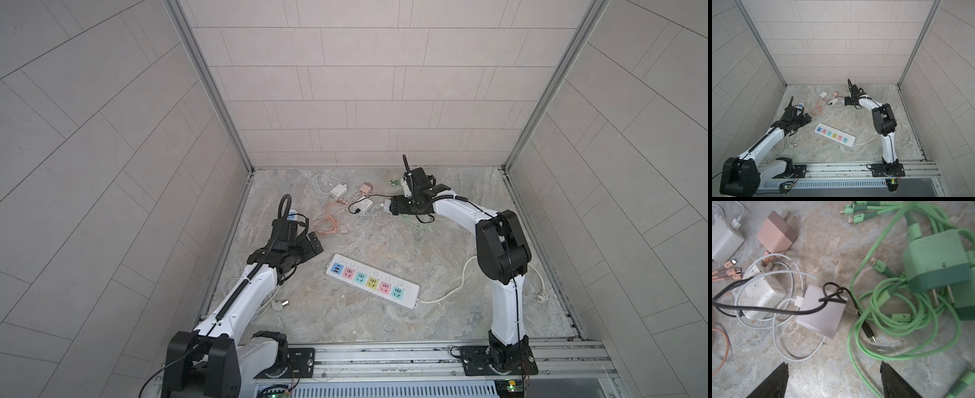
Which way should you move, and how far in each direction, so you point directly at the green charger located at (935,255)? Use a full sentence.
Lining up the fingers on the green charger located at (935,255) means moving them 0.095 m right and 0.080 m up.
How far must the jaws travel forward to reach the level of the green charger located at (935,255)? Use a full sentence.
Depth-wise, along the approach, the green charger located at (935,255) lies in front of the fingers by 0.048 m.
